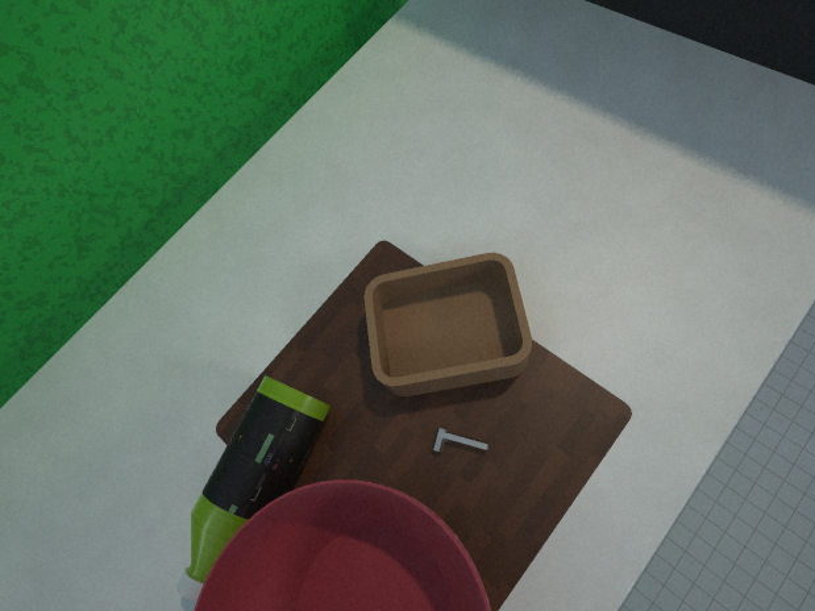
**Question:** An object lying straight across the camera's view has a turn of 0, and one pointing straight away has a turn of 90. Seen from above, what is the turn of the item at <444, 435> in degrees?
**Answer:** 17 deg

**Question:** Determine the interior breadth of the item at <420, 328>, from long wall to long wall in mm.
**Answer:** 92mm

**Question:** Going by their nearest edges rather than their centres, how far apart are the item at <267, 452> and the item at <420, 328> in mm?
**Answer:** 51mm

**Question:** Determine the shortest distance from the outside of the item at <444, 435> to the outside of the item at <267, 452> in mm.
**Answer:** 99mm

